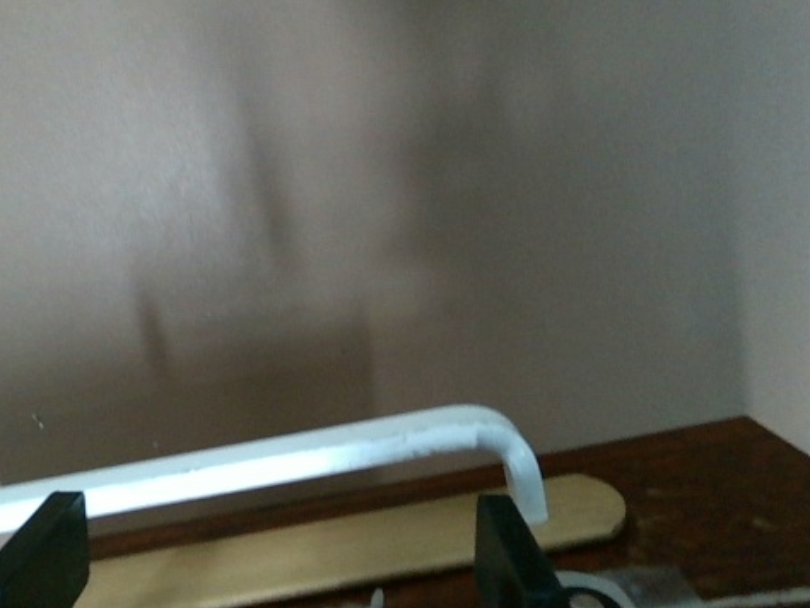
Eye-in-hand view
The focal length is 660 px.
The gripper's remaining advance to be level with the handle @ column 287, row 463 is 0.9 cm.
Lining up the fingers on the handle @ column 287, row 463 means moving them 0.1 cm to the right and 0.9 cm up.
